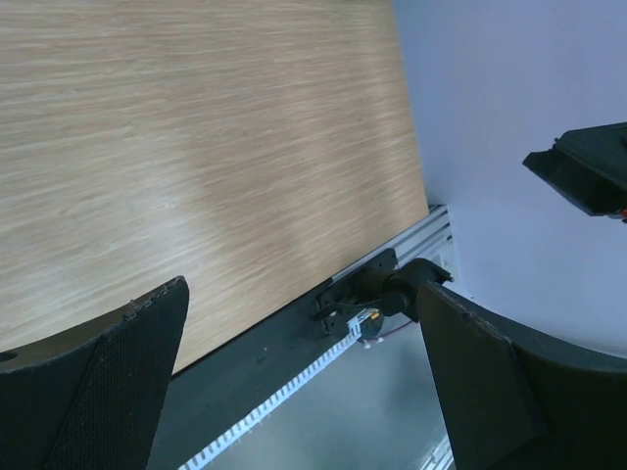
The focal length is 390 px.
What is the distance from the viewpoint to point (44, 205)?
0.36 m

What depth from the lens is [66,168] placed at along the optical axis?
1.217ft

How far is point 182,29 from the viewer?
1.448 ft

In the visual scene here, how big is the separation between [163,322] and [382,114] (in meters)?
0.64

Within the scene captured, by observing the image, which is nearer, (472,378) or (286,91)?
(472,378)

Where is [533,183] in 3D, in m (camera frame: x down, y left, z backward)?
(-0.098, -0.402, -0.701)

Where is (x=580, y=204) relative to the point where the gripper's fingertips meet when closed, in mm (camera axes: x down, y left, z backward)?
(-48, -246, -198)

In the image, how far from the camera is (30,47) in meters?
0.35

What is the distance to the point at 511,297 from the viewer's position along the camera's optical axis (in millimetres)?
826

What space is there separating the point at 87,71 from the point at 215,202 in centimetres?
18.8

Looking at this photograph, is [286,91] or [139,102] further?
[286,91]

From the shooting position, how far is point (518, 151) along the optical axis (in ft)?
2.28

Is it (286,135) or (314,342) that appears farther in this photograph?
(314,342)

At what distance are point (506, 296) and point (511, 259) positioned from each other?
0.304 ft

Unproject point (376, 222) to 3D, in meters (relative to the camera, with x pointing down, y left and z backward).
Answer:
(-0.026, -0.112, -0.691)

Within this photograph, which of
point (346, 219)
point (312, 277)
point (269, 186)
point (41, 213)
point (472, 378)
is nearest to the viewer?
point (472, 378)

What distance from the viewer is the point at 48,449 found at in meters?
0.07

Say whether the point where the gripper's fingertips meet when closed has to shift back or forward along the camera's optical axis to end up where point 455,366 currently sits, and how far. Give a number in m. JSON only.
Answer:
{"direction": "back", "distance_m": 0.037}

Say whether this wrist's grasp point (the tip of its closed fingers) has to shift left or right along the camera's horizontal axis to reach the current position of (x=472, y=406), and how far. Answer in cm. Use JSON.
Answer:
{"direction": "right", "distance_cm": 4.5}

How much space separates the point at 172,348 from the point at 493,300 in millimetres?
862

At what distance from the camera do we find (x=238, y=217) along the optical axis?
50.3 cm

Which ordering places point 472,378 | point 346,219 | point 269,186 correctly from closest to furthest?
1. point 472,378
2. point 269,186
3. point 346,219

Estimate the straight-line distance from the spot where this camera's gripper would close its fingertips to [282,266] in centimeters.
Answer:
40.9

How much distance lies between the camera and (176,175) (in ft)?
1.46

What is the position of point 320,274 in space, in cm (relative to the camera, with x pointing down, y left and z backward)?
(5.9, -1.0, -60.6)

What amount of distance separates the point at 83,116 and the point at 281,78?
263 millimetres

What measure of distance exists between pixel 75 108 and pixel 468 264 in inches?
30.84
